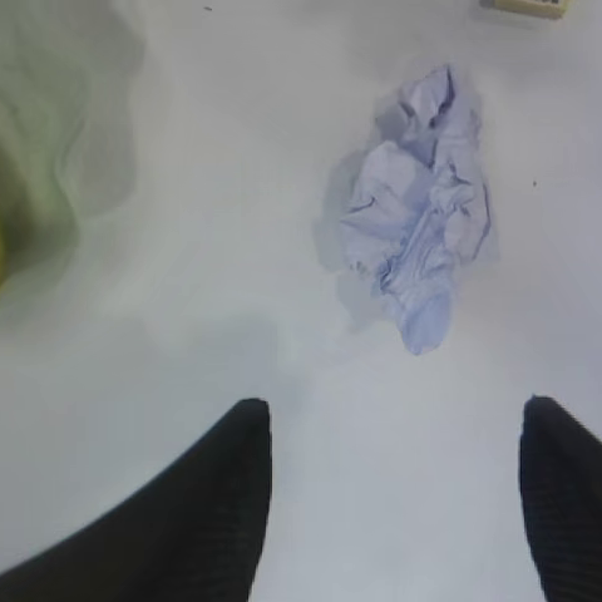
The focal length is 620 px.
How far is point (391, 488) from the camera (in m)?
0.301
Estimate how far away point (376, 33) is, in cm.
29.3
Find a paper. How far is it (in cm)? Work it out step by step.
Position in the image: (417, 220)
Opposite edges: (385, 310), (463, 90)
Apparent size = √((463 - 385)² + (310 - 90)²) = 233 px
Real size ≈ 9.4 cm
Distance = focal length × real size / apparent size = 620 × 9.4 / 233 = 25.0 cm
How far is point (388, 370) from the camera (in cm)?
29.9
